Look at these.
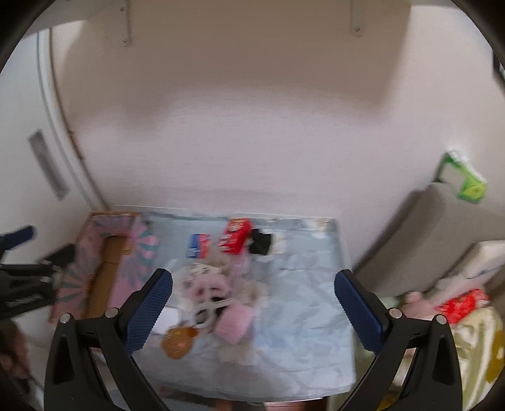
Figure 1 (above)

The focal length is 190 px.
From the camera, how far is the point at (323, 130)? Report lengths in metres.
Roughly 0.307 metres.
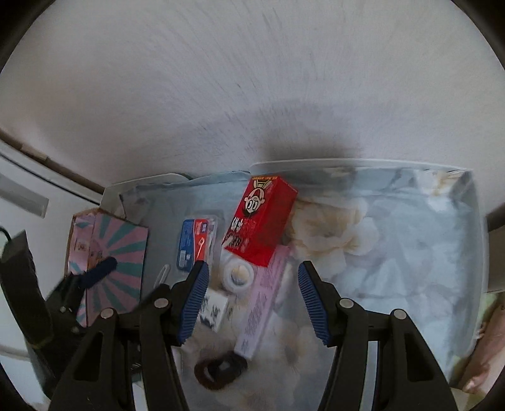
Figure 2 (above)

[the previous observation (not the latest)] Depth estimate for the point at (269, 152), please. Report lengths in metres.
Maybe 0.354 metres.
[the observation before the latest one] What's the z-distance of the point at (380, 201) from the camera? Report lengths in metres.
The depth is 0.401 metres.
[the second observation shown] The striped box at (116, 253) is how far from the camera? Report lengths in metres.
Roughly 0.235 metres.
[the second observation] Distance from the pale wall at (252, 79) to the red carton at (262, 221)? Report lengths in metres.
Looks like 0.116 metres.
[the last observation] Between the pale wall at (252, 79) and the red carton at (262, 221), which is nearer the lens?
The pale wall is closer to the camera.
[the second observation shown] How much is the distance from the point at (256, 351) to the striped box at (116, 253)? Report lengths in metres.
That's roughly 0.232 metres.
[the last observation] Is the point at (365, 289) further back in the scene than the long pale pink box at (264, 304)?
no
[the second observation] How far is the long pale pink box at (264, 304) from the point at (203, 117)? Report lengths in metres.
approx 0.182 metres
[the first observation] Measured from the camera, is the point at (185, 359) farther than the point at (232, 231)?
no
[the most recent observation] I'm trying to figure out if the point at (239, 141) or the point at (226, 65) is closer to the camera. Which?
The nearer one is the point at (226, 65).
